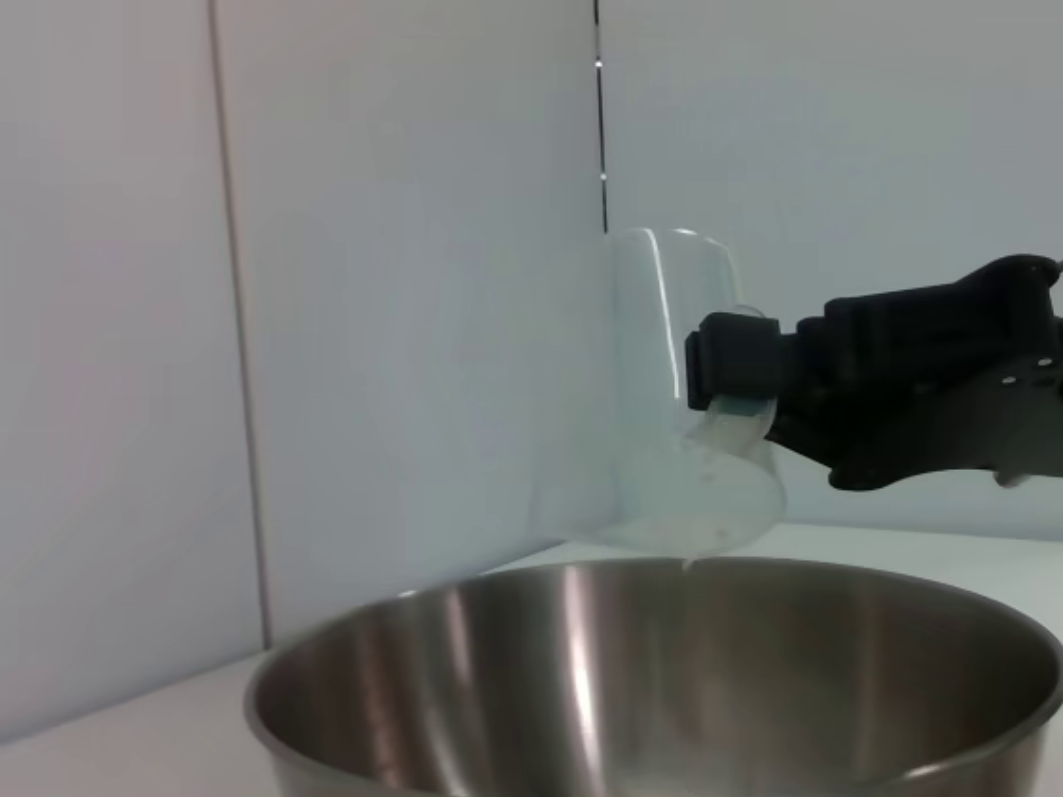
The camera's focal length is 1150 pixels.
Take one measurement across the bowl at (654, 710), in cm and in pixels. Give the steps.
Actual size ~ 18.4 cm
Edge pixels: (254, 733), (1046, 733)
Size in pixels = 1046 - 254 = 792 px
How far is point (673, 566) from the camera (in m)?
0.438
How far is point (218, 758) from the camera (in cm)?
49.8
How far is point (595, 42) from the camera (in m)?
0.922
